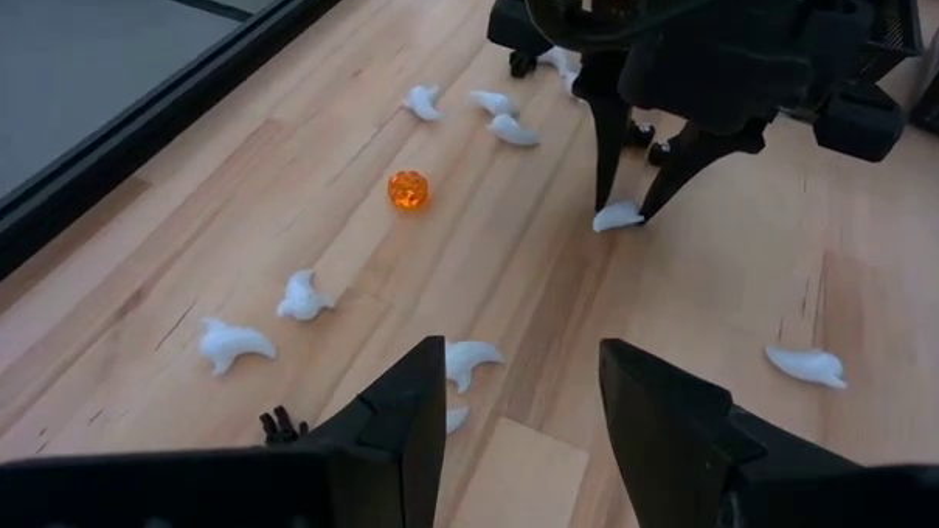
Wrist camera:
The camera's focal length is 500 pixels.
Seen from the camera, does reaching the white ghost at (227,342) from its right put the hand between the orange ball and the white ghost?
=> yes
If columns are counted from the image's right edge, is the orange ball's column number minus the white ghost's negative or positive?
=> negative
If you swept your eyes down from the top edge of the picture, which of the white ghost or the orange ball would you come to first?
=> the orange ball
